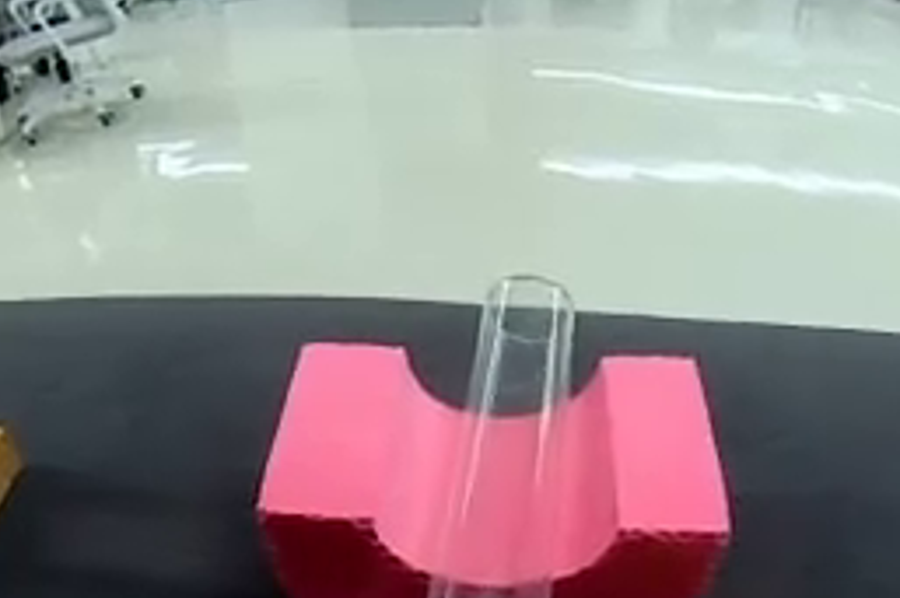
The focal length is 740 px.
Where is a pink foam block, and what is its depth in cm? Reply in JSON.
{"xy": [369, 445], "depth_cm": 12.9}
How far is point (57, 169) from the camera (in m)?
2.28
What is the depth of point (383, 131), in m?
2.37
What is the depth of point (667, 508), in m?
0.12
